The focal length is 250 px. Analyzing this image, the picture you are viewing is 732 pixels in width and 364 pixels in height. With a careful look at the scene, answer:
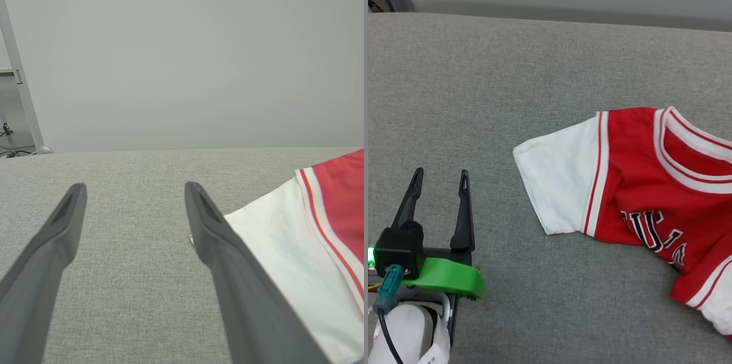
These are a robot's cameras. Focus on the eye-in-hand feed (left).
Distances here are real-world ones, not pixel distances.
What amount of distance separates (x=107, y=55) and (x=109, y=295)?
0.494 m

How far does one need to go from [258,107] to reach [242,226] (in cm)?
43.1

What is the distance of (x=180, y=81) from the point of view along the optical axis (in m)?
0.554

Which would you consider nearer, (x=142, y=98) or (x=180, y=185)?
(x=180, y=185)

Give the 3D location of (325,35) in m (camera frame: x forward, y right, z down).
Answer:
(0.541, 0.283, -0.292)

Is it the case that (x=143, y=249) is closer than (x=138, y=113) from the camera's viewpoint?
Yes

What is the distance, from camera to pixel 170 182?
310 millimetres

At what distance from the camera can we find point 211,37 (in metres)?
0.513

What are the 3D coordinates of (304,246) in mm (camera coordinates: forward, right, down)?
(244, 105, 56)

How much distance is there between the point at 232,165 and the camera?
1.152 feet

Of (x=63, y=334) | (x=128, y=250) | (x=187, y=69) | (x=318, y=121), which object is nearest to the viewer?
(x=63, y=334)

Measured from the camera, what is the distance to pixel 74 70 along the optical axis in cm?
51.0

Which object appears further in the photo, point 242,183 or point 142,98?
point 142,98

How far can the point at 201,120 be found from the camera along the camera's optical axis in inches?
24.09

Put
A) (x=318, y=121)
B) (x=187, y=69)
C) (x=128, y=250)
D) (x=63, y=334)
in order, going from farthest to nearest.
1. (x=318, y=121)
2. (x=187, y=69)
3. (x=128, y=250)
4. (x=63, y=334)

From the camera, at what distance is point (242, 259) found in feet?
0.254

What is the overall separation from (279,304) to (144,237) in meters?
0.176

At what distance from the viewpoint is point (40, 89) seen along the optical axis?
522mm

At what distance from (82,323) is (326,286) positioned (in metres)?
0.184

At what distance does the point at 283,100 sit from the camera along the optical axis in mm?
608

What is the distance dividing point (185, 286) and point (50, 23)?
55.5 centimetres

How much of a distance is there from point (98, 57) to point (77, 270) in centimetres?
47.3

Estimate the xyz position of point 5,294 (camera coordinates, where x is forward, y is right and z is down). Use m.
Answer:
(0.054, -0.043, 0.028)
